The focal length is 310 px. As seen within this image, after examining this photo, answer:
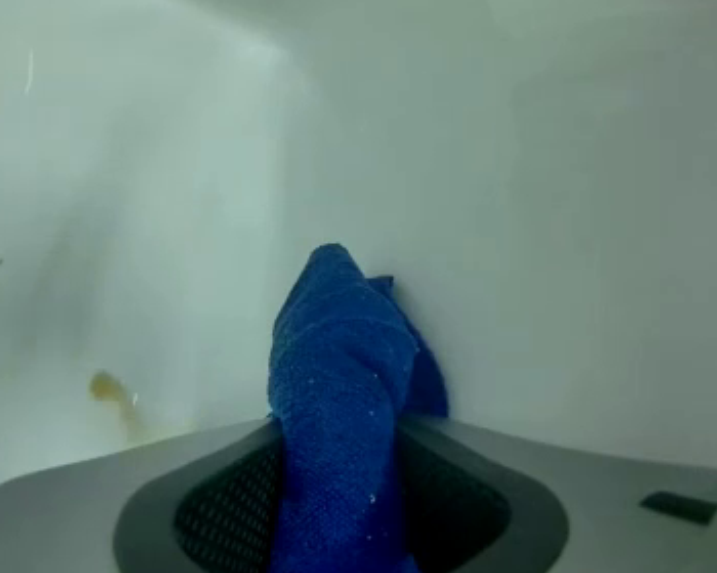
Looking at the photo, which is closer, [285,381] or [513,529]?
[513,529]

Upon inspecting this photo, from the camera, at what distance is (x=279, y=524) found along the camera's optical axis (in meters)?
0.08

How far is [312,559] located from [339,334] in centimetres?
7.2

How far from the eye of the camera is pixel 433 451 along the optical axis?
0.08 metres

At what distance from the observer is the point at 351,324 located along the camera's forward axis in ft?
0.35

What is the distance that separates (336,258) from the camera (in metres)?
0.12

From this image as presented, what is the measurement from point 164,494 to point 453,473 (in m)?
0.07

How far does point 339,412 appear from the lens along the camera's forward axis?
0.09 m

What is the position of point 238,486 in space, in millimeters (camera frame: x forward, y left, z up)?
(70, 30, -53)

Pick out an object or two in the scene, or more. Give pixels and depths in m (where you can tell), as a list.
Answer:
- blue cloth [336, 400]: 0.095 m
- glossy bathtub [597, 195]

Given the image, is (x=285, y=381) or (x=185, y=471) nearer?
(x=185, y=471)

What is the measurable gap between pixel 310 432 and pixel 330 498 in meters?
0.02

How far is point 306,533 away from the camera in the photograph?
0.08 m

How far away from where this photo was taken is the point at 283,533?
0.08 meters

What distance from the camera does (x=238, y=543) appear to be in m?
0.07

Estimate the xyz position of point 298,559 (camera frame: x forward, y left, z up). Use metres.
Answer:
(0.076, 0.016, -0.084)

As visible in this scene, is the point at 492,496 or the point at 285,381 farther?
the point at 285,381
